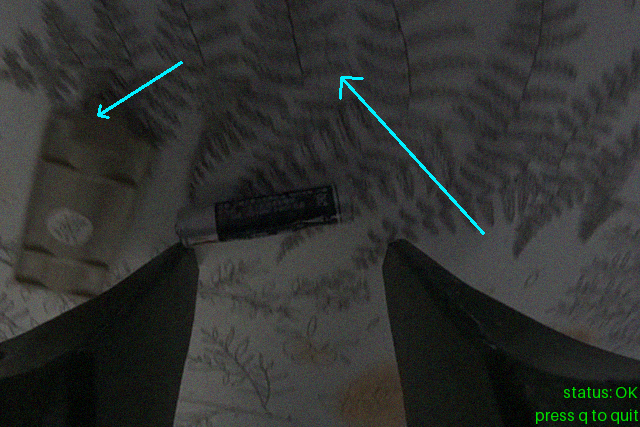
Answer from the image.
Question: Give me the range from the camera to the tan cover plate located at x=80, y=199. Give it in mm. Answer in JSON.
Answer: {"estimate_mm": 135}

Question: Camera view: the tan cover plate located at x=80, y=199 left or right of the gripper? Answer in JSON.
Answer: {"estimate": "left"}

